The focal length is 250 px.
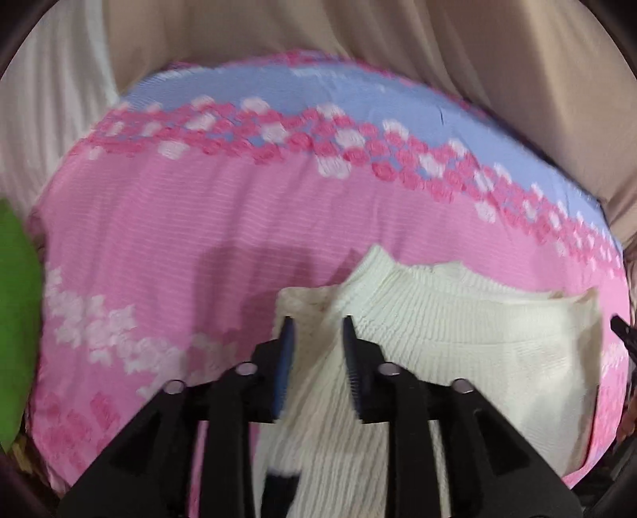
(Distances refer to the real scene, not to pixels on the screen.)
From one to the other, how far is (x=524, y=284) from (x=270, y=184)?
287 mm

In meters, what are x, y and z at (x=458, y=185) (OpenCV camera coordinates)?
(0.166, -0.089, 0.240)

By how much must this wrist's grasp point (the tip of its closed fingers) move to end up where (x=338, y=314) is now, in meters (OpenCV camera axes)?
(0.014, -0.002, 0.024)

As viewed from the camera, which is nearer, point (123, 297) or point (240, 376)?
point (240, 376)

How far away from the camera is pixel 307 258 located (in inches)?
7.18

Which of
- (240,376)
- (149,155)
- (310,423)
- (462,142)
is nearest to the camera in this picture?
(240,376)

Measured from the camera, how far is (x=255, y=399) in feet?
0.23

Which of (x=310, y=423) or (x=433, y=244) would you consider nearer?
(x=310, y=423)

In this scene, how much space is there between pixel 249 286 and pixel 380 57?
1.705ft

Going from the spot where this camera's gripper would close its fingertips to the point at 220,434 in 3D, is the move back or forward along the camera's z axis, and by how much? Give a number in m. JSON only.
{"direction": "back", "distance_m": 0.081}

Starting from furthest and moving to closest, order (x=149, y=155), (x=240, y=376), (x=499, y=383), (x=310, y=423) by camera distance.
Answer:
(x=149, y=155), (x=499, y=383), (x=310, y=423), (x=240, y=376)

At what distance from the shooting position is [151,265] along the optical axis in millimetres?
165

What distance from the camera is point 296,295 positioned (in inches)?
6.39

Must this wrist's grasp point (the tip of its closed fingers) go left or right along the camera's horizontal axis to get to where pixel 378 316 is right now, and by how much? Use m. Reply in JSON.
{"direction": "right", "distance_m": 0.043}

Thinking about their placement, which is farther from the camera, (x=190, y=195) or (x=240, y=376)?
(x=190, y=195)

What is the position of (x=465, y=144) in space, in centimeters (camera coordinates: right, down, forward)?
(22.0, -17.4, 28.3)

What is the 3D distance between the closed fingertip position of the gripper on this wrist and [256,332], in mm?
49

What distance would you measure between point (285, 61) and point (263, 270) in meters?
0.44

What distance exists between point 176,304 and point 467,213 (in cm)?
28.6

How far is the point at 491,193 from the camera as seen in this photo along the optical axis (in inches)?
9.68

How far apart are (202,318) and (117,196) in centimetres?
17.0

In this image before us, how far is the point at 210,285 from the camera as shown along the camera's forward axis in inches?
6.51

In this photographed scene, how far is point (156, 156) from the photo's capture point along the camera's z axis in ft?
0.70

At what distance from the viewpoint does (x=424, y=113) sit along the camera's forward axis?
300 mm

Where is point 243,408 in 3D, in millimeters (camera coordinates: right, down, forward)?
(-22, 43, 61)

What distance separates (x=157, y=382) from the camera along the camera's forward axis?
13.3cm

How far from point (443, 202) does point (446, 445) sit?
0.23 metres
